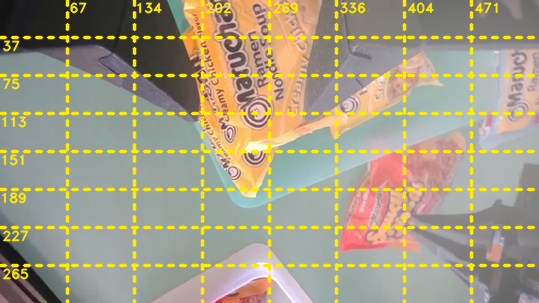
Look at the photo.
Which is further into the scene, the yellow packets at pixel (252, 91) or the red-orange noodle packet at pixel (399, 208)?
the red-orange noodle packet
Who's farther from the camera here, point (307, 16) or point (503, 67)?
point (503, 67)
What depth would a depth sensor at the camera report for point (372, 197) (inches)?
about 11.9 in
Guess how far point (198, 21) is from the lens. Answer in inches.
about 7.0 in
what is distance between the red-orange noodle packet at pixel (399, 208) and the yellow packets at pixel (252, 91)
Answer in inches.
about 8.6 in
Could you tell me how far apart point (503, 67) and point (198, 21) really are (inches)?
about 11.5 in
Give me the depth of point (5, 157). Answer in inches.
about 11.0 in
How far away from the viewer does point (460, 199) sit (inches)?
about 14.0 in
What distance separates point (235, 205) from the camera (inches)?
about 12.9 in
